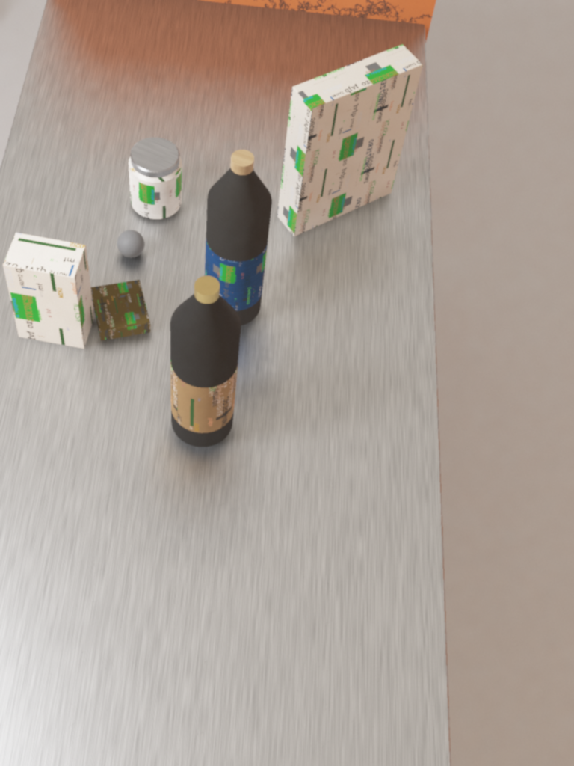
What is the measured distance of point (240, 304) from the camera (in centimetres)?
153.6

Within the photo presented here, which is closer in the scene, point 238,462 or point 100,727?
point 100,727

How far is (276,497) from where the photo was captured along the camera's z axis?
1430mm

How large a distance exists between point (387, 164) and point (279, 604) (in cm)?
74.4

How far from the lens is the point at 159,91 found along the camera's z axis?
1843 mm

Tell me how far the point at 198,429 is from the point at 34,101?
2.433ft

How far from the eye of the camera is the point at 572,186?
9.222 ft

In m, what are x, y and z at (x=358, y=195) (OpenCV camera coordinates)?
(0.117, -0.307, 1.705)

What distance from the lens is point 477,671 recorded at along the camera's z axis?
2.059m

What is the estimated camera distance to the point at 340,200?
1.685 metres

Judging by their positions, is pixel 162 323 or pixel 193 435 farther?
pixel 162 323

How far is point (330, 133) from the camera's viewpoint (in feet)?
5.018

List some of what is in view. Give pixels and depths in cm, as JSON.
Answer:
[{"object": "box", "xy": [120, 310], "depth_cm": 154.7}, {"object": "jar", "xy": [155, 178], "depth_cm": 160.3}]

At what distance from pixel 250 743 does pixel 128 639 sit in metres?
0.199

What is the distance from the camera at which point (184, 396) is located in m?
1.362

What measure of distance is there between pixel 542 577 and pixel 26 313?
1253 mm

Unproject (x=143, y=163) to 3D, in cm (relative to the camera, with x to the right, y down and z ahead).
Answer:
(-22.0, -33.7, 159.7)

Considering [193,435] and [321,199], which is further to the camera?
[321,199]
